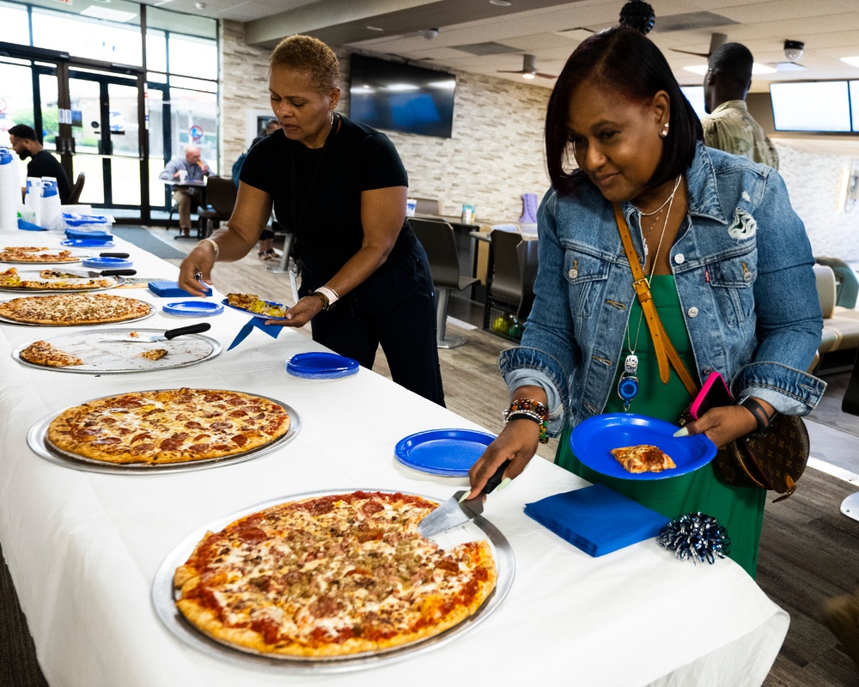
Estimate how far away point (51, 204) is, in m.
3.732
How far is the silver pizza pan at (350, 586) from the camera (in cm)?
67.6
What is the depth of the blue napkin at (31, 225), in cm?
365.2
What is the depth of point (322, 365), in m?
1.565
